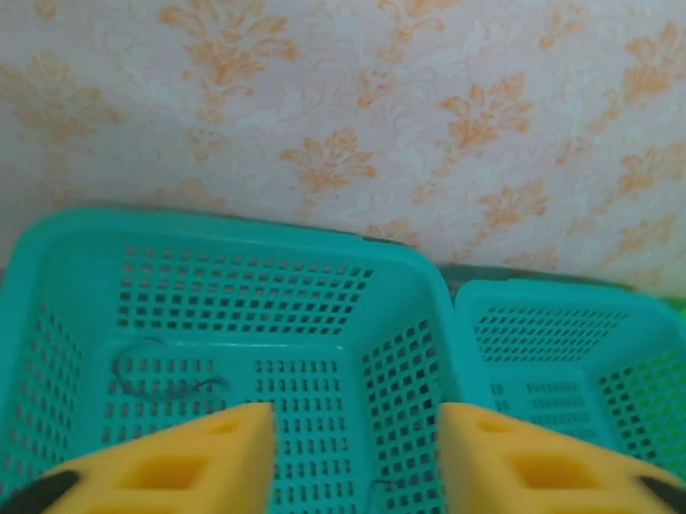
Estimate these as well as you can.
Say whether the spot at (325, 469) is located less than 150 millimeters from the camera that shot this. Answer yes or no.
no
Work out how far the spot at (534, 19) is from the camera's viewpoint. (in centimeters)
21.1 centimeters
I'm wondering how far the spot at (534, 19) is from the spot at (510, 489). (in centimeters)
21.6 centimeters
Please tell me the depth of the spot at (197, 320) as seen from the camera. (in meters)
0.331 meters
